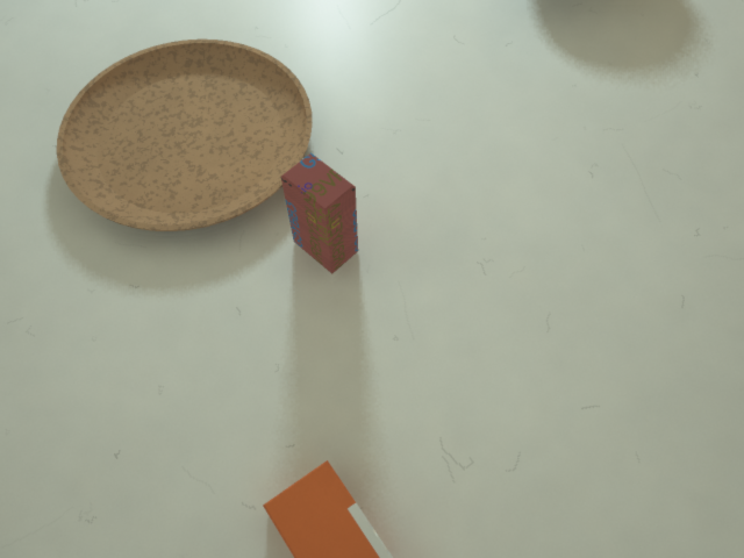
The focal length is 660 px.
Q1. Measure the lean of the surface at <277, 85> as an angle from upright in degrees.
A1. 60°

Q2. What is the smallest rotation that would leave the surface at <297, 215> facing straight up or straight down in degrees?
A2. 90°

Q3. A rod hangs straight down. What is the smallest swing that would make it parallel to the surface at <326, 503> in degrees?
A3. 90°

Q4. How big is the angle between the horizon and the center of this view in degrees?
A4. 60°

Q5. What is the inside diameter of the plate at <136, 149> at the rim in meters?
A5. 0.13 metres

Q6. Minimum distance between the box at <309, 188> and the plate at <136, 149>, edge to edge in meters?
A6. 0.02 metres

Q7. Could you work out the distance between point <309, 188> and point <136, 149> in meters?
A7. 0.13 metres

